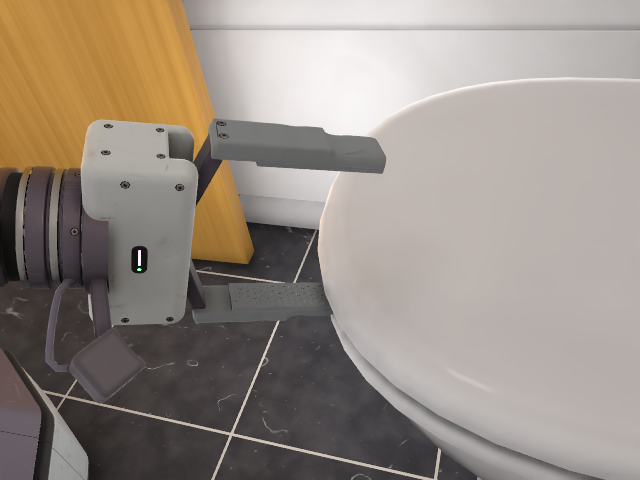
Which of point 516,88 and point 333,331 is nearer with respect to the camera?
point 516,88

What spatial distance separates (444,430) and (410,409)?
0.023 m

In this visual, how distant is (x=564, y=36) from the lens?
2.399ft

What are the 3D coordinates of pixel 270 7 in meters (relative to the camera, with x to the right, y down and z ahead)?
(-0.073, -0.344, 0.823)

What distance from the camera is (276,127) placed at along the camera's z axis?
0.289m

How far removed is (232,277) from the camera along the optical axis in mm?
1063

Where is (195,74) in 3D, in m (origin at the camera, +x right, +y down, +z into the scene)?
(-0.183, -0.243, 0.816)

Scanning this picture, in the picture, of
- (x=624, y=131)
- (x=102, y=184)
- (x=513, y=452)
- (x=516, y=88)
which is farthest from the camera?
(x=516, y=88)

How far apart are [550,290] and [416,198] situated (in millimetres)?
111

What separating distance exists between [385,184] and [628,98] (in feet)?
0.720

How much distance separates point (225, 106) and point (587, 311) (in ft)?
2.564

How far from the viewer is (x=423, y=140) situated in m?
0.437

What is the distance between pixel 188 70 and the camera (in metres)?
0.796

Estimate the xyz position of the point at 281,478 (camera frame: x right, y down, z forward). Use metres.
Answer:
(-0.054, 0.332, 0.773)

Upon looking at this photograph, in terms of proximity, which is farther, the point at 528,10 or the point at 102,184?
the point at 528,10

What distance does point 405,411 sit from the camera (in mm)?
330

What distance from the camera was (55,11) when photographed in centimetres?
78.0

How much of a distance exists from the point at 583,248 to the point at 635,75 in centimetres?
52.9

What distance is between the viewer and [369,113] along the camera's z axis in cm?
89.7

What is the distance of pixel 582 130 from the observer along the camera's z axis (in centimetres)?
42.3

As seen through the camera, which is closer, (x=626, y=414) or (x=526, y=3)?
(x=626, y=414)

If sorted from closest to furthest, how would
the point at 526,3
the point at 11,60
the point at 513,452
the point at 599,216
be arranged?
1. the point at 513,452
2. the point at 599,216
3. the point at 526,3
4. the point at 11,60

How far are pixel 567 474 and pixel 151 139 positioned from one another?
0.268m
